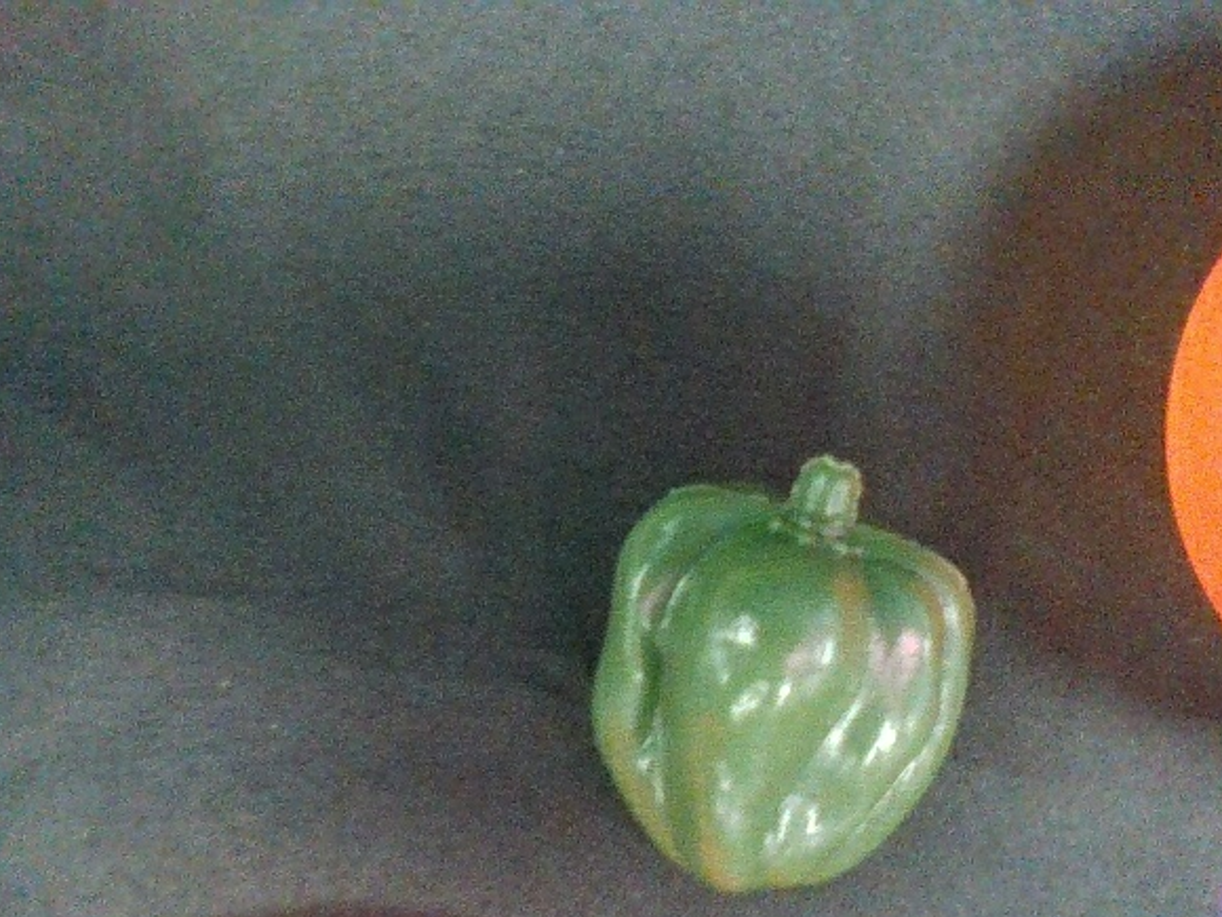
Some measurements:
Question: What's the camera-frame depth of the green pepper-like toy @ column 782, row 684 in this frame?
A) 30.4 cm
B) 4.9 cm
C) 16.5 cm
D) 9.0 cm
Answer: C

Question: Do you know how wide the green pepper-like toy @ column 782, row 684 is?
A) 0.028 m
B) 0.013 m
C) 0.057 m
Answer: C

